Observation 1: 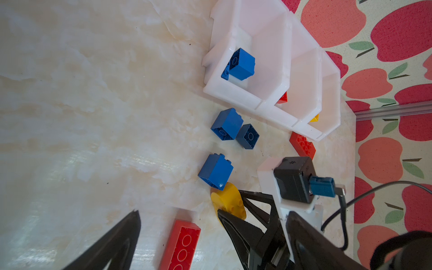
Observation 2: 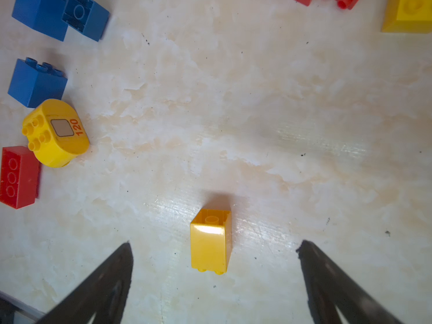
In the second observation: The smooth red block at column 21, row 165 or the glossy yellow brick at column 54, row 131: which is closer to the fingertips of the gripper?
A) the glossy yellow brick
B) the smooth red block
A
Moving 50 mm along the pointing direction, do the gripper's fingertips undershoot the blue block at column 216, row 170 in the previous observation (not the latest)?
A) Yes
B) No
A
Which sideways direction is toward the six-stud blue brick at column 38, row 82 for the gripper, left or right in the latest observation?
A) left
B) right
A
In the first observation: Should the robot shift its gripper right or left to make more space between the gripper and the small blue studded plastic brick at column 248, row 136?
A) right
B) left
B
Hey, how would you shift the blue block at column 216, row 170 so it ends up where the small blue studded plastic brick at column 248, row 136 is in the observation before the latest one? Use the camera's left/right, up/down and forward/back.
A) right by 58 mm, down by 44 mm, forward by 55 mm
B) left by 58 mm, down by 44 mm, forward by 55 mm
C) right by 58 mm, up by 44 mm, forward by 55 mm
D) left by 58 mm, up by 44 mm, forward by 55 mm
C
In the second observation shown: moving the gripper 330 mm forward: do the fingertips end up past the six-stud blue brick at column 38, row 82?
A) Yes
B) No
A
